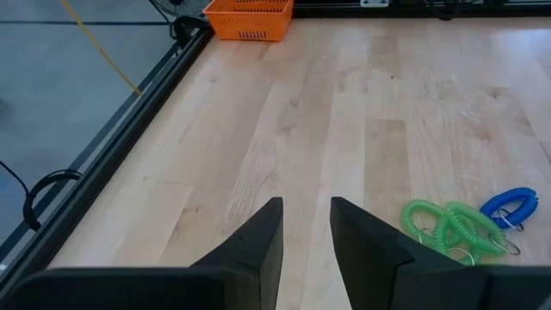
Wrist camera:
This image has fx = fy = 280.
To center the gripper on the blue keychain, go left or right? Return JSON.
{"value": "right"}

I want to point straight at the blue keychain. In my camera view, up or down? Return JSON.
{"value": "down"}

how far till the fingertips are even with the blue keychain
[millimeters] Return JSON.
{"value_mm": 123}

